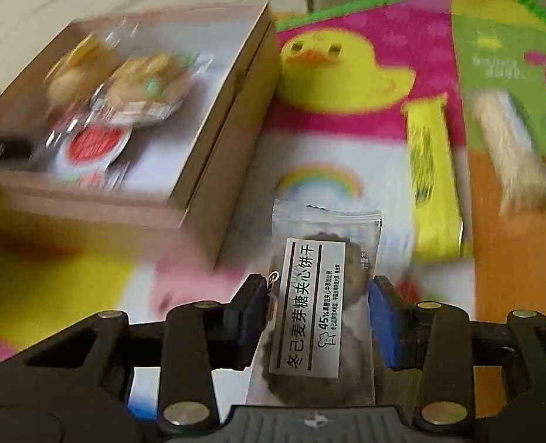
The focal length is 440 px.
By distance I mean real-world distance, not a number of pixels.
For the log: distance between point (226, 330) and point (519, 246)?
around 19 cm
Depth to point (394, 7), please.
around 39 cm
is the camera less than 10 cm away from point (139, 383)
no
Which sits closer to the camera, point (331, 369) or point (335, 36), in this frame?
point (331, 369)
